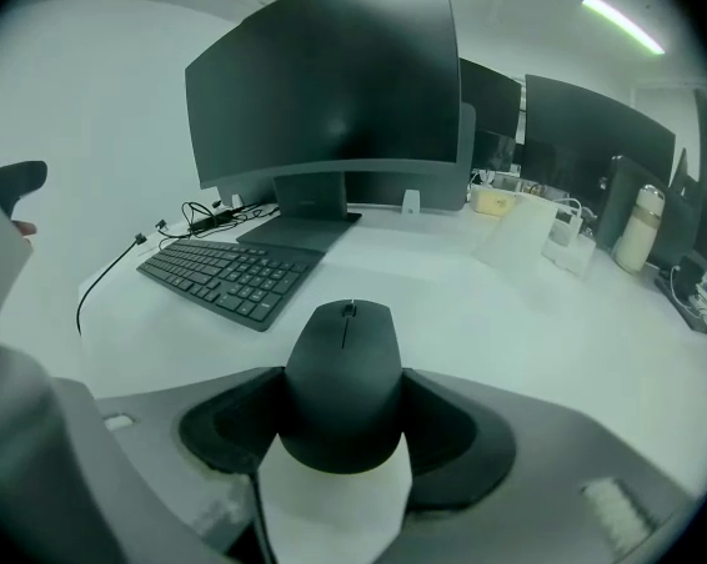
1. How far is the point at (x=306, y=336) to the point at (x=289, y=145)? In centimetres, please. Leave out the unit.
29.3
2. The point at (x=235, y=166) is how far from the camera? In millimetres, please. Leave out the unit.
296
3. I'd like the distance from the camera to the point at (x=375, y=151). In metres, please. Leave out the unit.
0.221
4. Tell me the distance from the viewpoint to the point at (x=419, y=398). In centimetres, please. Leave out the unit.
8.5
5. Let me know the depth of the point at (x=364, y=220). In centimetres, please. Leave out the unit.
39.6
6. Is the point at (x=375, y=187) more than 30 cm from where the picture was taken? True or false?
True.
